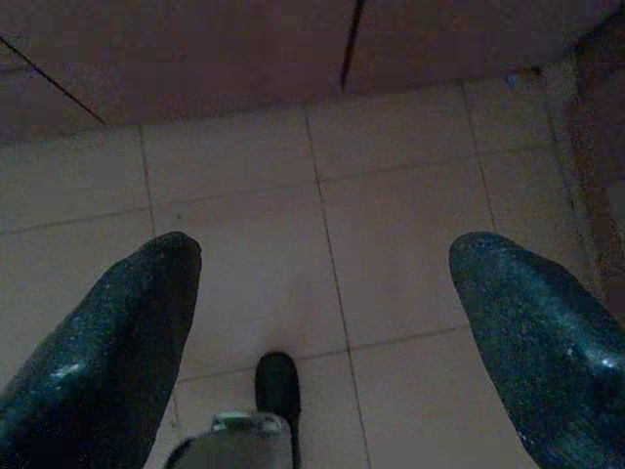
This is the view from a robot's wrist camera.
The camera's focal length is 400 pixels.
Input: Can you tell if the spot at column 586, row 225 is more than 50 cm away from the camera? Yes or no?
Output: yes
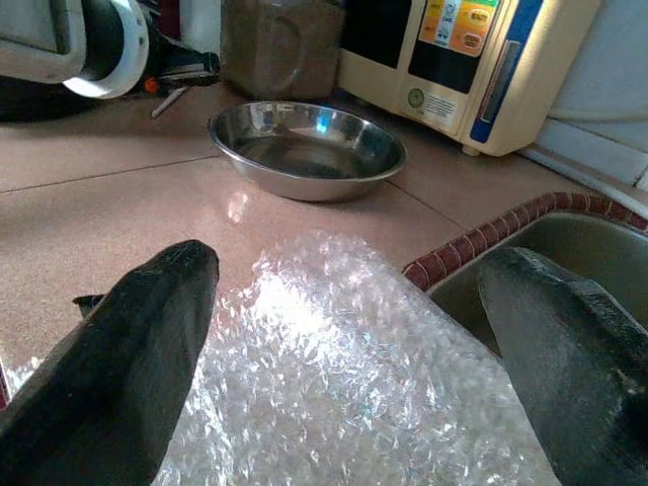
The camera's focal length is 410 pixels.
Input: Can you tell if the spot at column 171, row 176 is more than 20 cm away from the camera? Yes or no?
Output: yes
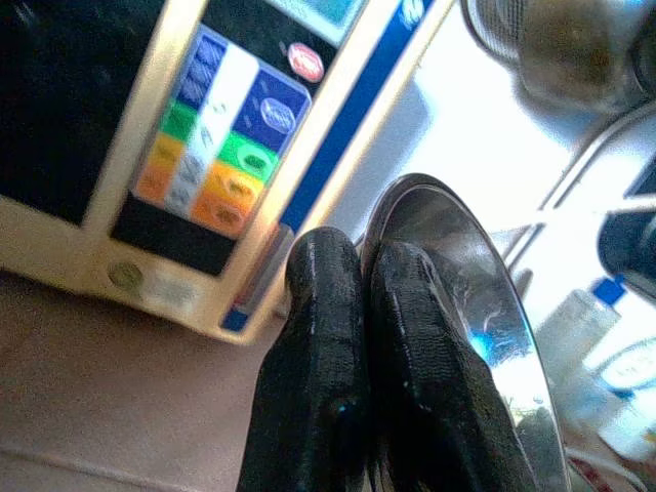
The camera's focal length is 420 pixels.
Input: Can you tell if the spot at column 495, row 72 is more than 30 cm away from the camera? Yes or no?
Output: yes
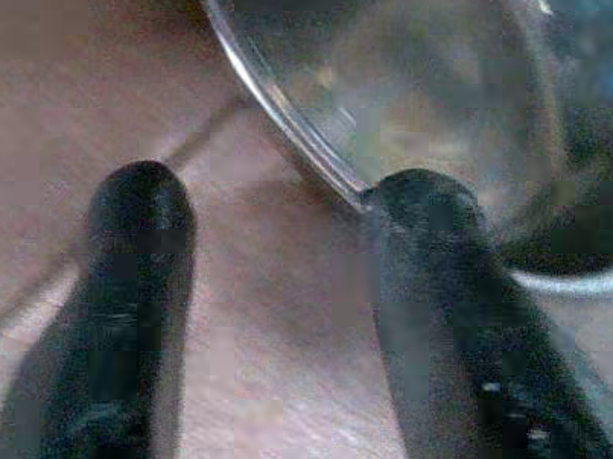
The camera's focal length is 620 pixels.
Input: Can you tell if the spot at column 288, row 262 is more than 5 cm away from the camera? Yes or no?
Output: yes
